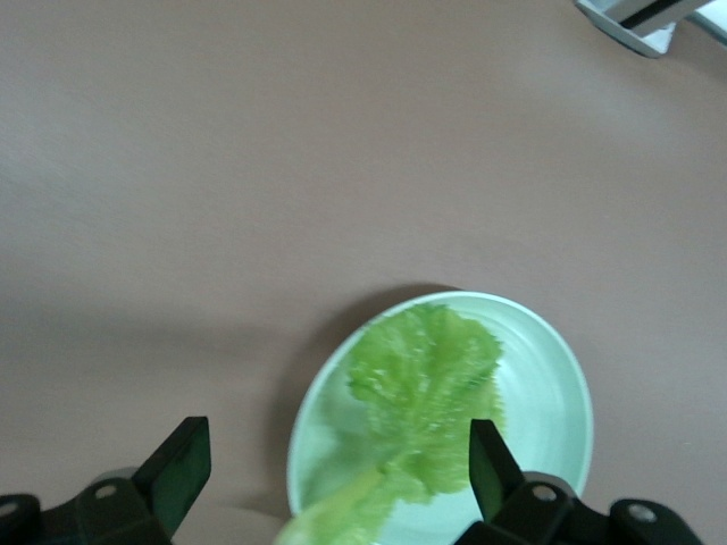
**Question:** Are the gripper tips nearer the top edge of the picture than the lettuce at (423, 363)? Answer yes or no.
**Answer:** No

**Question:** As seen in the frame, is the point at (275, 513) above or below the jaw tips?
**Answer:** Below

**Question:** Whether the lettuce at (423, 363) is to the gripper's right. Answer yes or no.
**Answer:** Yes

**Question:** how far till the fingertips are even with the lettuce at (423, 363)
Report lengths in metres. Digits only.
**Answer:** 0.095

